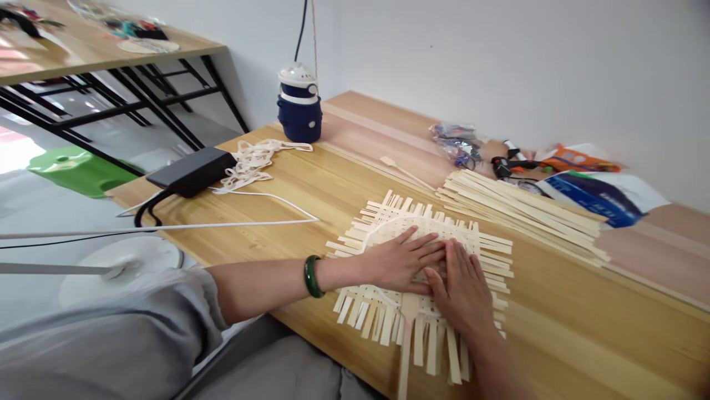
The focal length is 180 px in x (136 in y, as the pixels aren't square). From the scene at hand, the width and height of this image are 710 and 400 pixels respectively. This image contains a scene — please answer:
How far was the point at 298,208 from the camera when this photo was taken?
1.121 feet

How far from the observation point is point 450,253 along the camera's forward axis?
29.4 cm

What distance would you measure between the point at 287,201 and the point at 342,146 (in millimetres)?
253

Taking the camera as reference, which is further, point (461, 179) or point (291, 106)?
point (461, 179)

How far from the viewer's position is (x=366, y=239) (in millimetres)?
317

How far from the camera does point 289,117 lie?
1.269ft

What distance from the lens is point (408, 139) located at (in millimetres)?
535

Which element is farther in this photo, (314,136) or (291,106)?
(314,136)

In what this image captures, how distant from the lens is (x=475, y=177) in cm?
41.5

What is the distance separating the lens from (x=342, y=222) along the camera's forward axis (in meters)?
0.335

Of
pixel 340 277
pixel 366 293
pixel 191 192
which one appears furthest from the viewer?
pixel 191 192

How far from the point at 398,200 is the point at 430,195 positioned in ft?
0.281

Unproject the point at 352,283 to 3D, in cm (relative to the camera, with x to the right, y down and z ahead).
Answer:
(-0.1, 14.3, 22.9)

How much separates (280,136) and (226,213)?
0.304m

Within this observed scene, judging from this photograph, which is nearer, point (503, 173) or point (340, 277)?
point (340, 277)

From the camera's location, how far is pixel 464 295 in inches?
9.57

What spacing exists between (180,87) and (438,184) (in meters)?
2.068

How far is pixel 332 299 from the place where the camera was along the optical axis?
0.848ft

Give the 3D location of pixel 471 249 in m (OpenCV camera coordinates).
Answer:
(0.224, 0.121, 0.332)

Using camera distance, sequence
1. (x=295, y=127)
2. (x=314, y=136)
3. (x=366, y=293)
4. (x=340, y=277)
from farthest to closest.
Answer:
1. (x=314, y=136)
2. (x=295, y=127)
3. (x=366, y=293)
4. (x=340, y=277)

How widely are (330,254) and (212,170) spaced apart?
0.316 m

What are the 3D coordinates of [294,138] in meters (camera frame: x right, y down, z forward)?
(-0.145, -0.208, 0.438)

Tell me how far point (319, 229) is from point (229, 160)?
0.271m
